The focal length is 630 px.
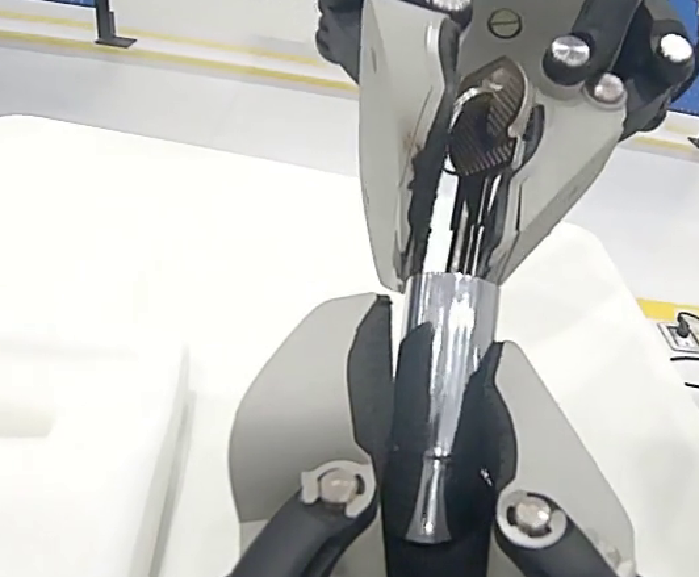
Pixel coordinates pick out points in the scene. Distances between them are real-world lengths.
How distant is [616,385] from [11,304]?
1.310ft

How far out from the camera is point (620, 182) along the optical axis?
255.4 centimetres

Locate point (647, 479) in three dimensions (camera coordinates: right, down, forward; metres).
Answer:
(0.180, 0.115, 0.352)

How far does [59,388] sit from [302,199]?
0.331 m

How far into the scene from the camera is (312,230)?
1.803 ft

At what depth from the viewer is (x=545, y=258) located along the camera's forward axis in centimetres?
58.2

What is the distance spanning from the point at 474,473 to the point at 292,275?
387 mm

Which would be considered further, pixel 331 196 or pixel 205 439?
pixel 331 196

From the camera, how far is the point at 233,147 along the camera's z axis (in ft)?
7.451

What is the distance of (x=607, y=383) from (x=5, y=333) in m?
0.369

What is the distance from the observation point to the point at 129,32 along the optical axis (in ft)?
10.081

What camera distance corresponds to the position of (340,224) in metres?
0.570

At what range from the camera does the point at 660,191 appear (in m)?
2.502

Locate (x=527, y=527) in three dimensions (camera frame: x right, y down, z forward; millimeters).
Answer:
(25, 34, 84)

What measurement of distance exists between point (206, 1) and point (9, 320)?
297.7 cm

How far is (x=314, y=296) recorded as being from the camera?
466 mm

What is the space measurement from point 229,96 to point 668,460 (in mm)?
2595

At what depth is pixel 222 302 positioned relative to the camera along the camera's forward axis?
1.449ft

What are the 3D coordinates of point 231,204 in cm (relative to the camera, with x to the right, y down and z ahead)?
(-9.9, -7.0, 56.4)
